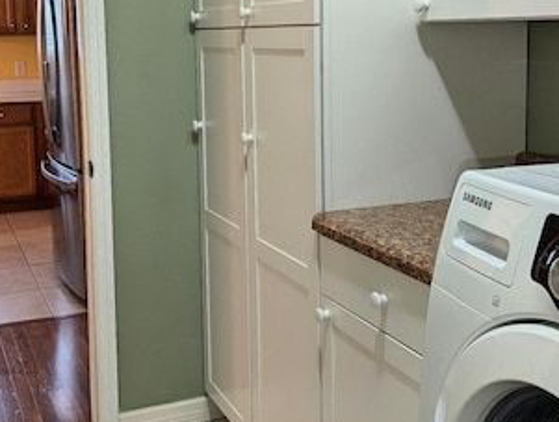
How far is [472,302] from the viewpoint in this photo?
1.21m

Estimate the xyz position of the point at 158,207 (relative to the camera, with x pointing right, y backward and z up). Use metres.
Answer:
(-0.41, -2.70, 0.01)

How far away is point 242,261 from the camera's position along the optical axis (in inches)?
95.0

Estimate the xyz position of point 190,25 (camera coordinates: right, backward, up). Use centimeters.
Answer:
(-29, -260, 61)

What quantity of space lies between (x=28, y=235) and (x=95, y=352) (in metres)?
2.95

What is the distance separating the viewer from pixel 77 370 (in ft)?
10.9

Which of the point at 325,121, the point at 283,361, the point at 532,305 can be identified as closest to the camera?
the point at 532,305

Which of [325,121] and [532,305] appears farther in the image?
[325,121]

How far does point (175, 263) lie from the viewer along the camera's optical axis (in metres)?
2.76

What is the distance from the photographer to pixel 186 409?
2871mm

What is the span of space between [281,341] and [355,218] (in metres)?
0.51

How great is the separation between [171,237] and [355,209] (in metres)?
0.97

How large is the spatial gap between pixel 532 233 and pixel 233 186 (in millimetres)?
1407

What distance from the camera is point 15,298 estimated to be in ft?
13.7

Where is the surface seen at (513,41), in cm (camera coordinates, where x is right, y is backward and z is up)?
(59, -203, 43)

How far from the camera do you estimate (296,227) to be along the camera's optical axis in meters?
2.03

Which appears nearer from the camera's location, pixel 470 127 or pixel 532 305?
pixel 532 305

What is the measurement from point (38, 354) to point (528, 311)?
2.79m

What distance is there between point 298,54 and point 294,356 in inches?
30.6

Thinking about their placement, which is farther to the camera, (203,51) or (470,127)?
(203,51)

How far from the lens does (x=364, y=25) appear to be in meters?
1.87

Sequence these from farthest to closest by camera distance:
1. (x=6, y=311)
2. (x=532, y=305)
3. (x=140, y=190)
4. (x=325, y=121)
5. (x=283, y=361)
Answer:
(x=6, y=311)
(x=140, y=190)
(x=283, y=361)
(x=325, y=121)
(x=532, y=305)

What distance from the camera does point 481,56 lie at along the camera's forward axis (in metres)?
2.01
